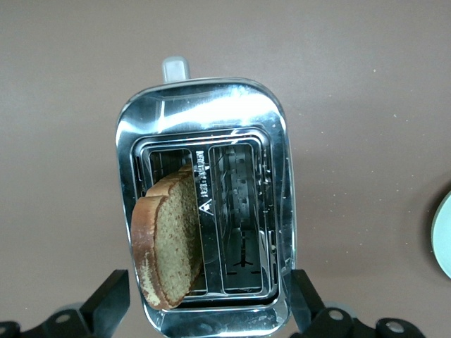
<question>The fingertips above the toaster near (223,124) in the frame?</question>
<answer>No.</answer>
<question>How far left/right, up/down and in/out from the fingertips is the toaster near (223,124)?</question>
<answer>0.6 centimetres to the right / 9.5 centimetres up / 6.8 centimetres forward.</answer>
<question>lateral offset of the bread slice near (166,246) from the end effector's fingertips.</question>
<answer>3.9 centimetres to the left.</answer>
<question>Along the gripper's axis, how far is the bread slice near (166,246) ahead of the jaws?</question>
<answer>5.4 centimetres.</answer>
